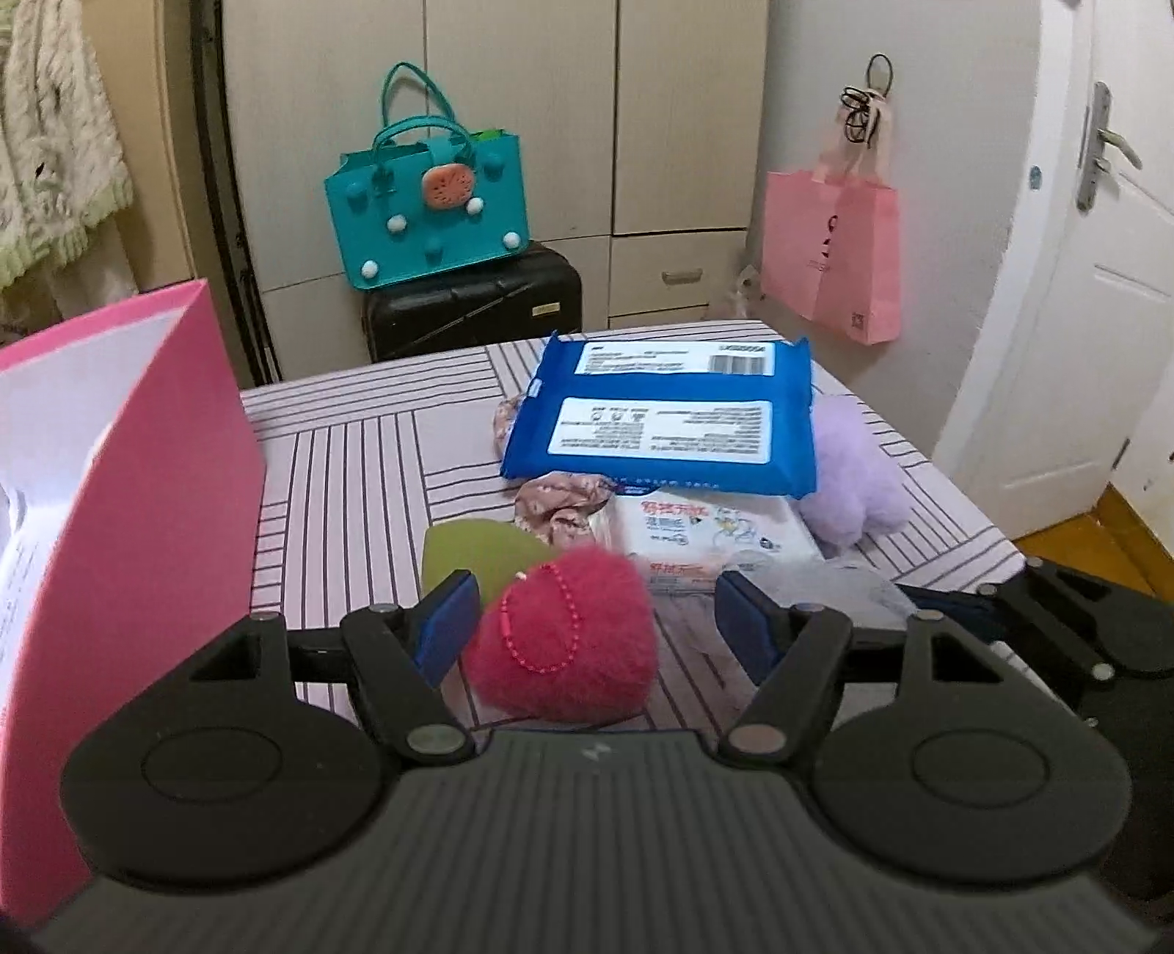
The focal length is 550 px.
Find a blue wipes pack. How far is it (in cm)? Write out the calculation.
Position in the image: (719, 415)
Endpoints: (517, 414), (810, 418)
Apparent span = sqrt((810 - 517)^2 + (418 - 414)^2) = 293 px
Physical span ≈ 12.8 cm
Distance = focal length * physical span / apparent span = 550 * 12.8 / 293 = 24.0 cm
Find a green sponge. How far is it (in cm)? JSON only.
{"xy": [495, 551], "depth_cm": 18.5}
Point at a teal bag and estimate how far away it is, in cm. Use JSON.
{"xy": [438, 203], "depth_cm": 70.7}
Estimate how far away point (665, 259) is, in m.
1.14
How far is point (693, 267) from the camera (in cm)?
117.3
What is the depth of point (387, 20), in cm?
64.4
